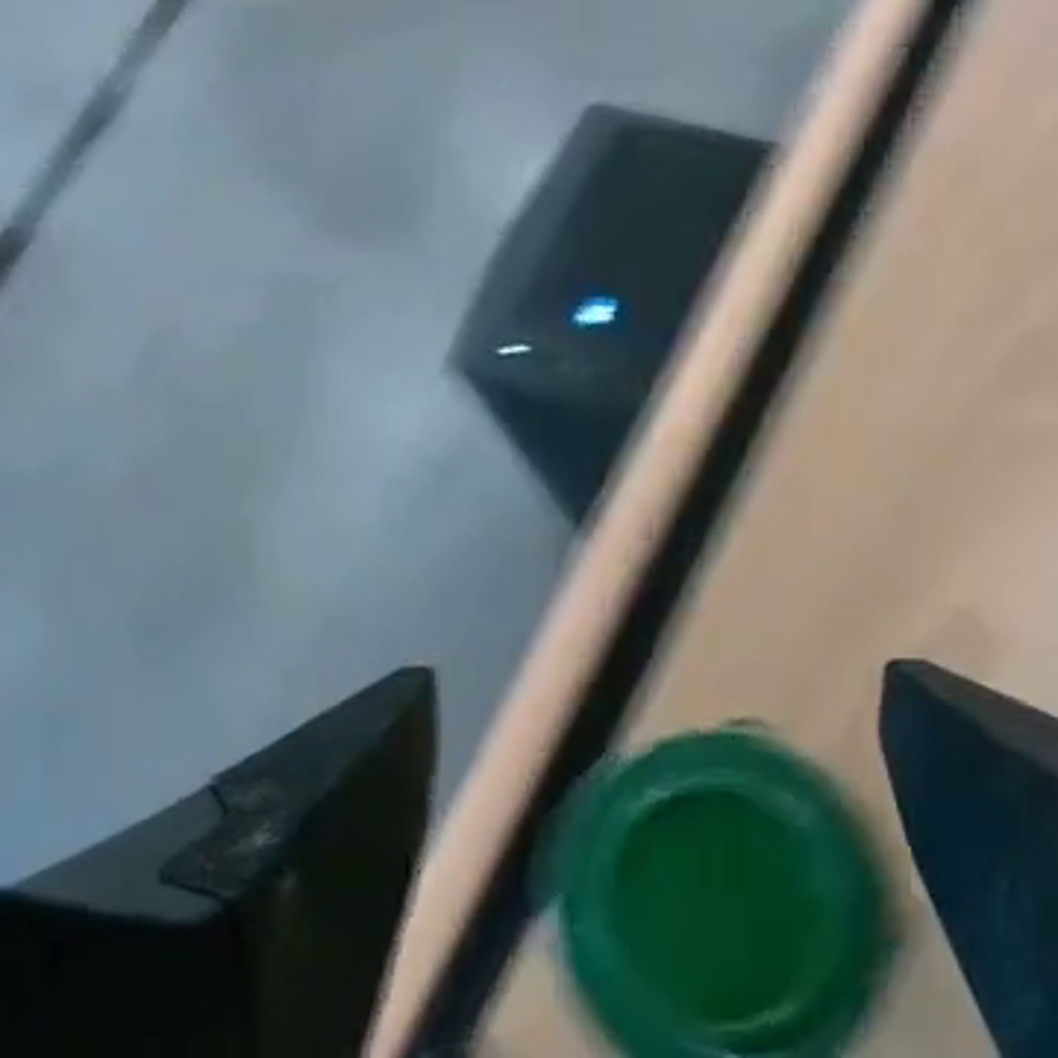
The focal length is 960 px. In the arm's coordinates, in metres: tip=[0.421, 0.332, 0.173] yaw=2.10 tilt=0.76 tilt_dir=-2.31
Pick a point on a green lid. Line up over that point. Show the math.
Green lid: at (721, 886)
Spot straight below the gripper: (683, 733)
Error right in the picture ≈ 0.004 m
Error up in the picture ≈ -0.020 m
Picture right, in the arm's axes = (cos(yaw), sin(yaw)) = (cos(2.10), sin(2.10)) = (-0.505, 0.863)
Picture up, in the arm's axes = (-sin(yaw), cos(yaw)) = (-0.863, -0.505)
Move = error right × picture right + error up × picture up = 0.004 × (-0.505, 0.863) + (-0.020) × (-0.863, -0.505) = (0.015, 0.014) m
Target = tip + move = (0.421, 0.332) + (0.015, 0.014) = (0.436, 0.346) m
Distance to move = √(0.015² + 0.014²) = 0.021 m
Lined up already (within 0.02 m)? 0.021 ≥ 0.02, so no
